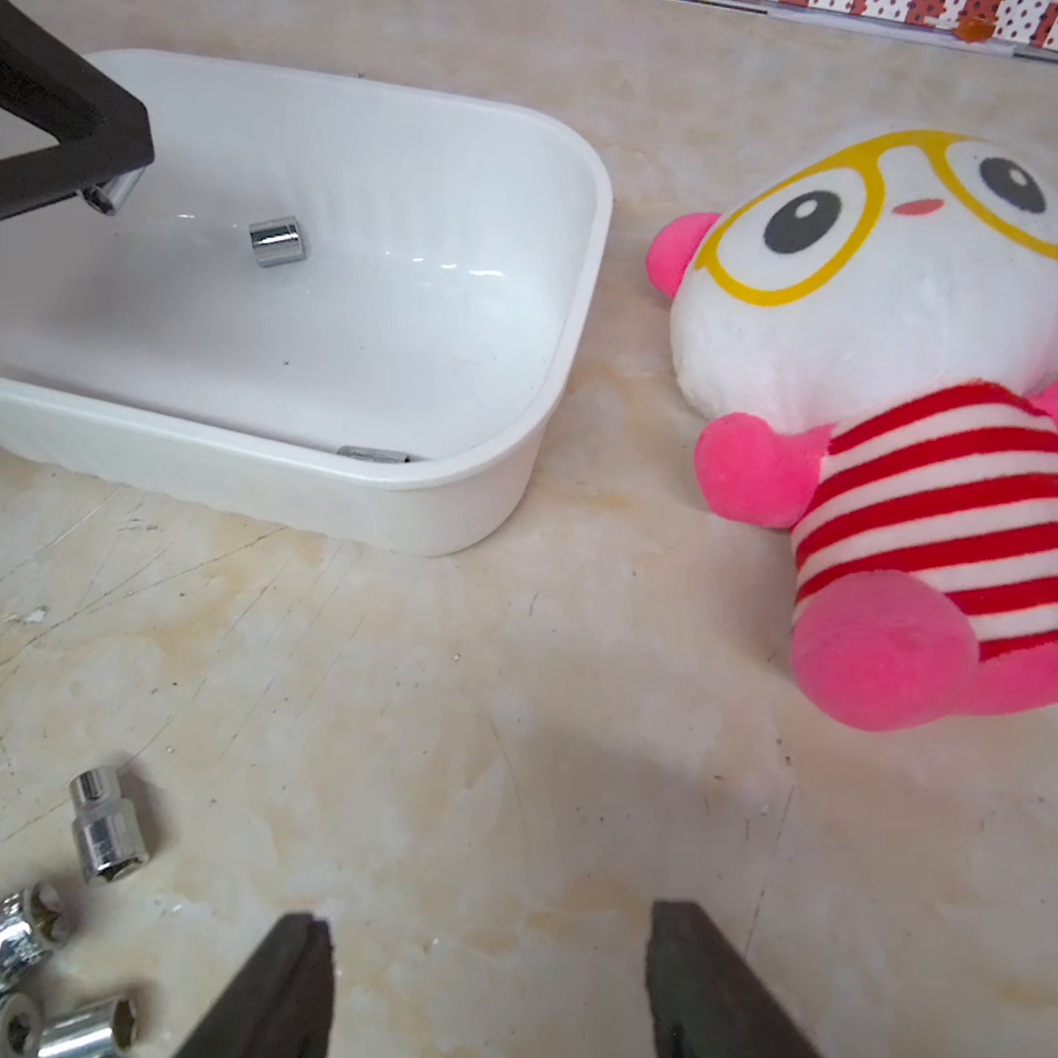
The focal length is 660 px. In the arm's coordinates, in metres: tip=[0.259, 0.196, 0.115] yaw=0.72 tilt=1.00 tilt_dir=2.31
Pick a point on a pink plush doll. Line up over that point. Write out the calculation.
Pink plush doll: at (880, 302)
Going straight down, the gripper lands at: (490, 983)
Gap right in the image ≈ 0.110 m
Gap up in the image ≈ 0.155 m
Image right, in the arm's axes = (cos(yaw), sin(yaw)) = (cos(0.72), sin(0.72)) = (0.752, 0.659)
Image up, in the arm's axes = (-sin(yaw), cos(yaw)) = (-0.659, 0.752)
Move = gap right · image right + gap up · image up = 0.110 · (0.752, 0.659) + 0.155 · (-0.659, 0.752) = (-0.019, 0.189) m
Goal = tip + move = (0.259, 0.196) + (-0.019, 0.189) = (0.240, 0.385) m
Length of the move = √((-0.019)² + 0.189²) = 0.190 m
Lined up to begin with (within 0.02 m)? 0.190 ≥ 0.02, so no
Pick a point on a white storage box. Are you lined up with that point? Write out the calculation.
White storage box: at (156, 363)
Going straight down, the gripper lands at: (490, 983)
Gap right in the image ≈ -0.144 m
Gap up in the image ≈ 0.214 m
Image right, in the arm's axes = (cos(yaw), sin(yaw)) = (cos(0.72), sin(0.72)) = (0.752, 0.659)
Image up, in the arm's axes = (-sin(yaw), cos(yaw)) = (-0.659, 0.752)
Move = gap right · image right + gap up · image up = -0.144 · (0.752, 0.659) + 0.214 · (-0.659, 0.752) = (-0.249, 0.066) m
Goal = tip + move = (0.259, 0.196) + (-0.249, 0.066) = (0.010, 0.262) m
Length of the move = √((-0.249)² + 0.066²) = 0.258 m
Lined up (within 0.02 m)? 0.258 ≥ 0.02, so no
